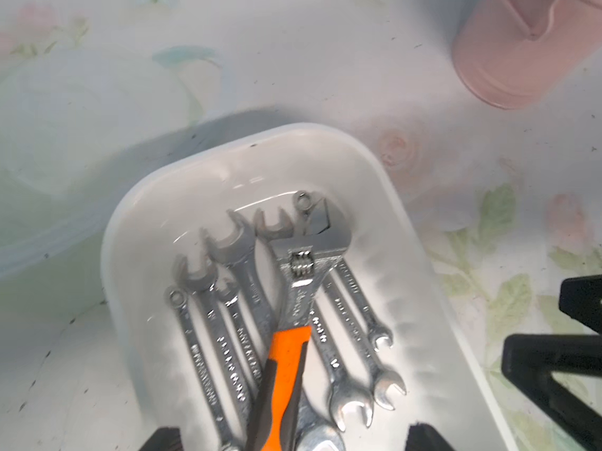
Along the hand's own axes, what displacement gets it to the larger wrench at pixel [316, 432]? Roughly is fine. Right 1 cm, down 13 cm and forward 9 cm.
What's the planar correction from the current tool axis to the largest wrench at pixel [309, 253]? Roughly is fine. Right 1 cm and down 4 cm.
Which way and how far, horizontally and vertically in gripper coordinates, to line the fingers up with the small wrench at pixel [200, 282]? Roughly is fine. Left 6 cm and down 5 cm.
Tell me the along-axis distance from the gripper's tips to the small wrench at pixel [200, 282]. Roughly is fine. Around 14 cm.
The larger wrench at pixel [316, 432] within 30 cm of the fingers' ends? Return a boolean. True
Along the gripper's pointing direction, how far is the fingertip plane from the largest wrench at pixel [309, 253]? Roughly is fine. Around 16 cm.
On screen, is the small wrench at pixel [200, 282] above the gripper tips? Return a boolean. True.
